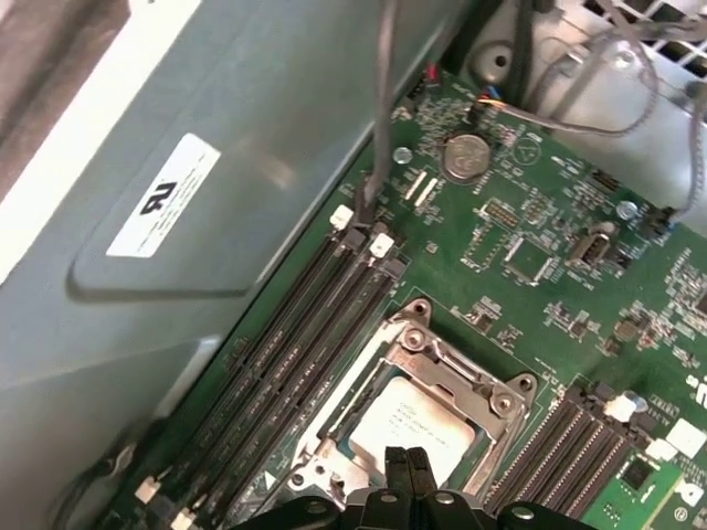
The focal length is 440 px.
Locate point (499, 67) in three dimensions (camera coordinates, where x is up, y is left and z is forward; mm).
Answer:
(96, -69, 204)

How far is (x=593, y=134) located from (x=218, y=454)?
22.5cm

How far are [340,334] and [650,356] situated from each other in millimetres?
132

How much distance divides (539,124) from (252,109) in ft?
0.450

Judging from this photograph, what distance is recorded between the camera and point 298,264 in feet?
0.641

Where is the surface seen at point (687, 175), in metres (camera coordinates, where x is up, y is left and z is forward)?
(0.044, -0.153, 0.199)

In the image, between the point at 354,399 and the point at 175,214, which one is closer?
the point at 175,214

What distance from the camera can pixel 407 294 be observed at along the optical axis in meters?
0.191

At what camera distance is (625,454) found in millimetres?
183

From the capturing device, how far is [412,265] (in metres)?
0.191

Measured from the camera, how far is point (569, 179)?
0.614 ft

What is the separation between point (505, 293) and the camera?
0.188 m

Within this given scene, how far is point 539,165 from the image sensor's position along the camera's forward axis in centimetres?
18.8

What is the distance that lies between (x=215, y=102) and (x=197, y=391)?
0.146 meters

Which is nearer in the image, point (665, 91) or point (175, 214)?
point (175, 214)

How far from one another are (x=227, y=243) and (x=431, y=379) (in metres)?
0.101

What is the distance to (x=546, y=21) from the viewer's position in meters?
0.199

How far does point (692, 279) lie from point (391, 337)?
0.427ft

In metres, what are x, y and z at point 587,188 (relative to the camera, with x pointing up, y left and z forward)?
(0.036, -0.100, 0.187)

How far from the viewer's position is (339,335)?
192mm
